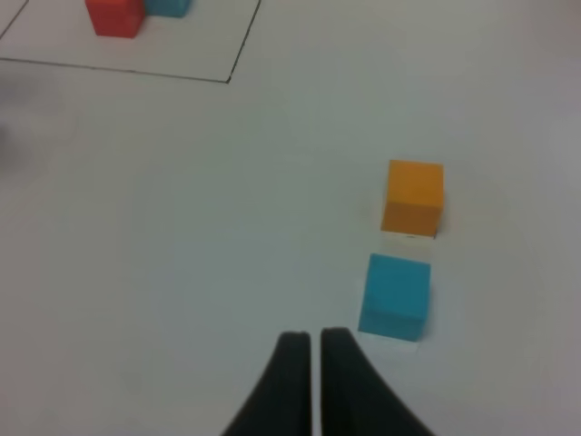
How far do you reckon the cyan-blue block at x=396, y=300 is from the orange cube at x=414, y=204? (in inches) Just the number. 3.1
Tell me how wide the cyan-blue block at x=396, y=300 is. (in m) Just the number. 0.040
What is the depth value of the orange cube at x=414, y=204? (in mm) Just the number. 393
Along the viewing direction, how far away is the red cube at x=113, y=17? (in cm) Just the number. 53.7
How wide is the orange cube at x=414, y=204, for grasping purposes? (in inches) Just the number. 1.6
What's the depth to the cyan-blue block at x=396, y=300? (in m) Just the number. 0.350
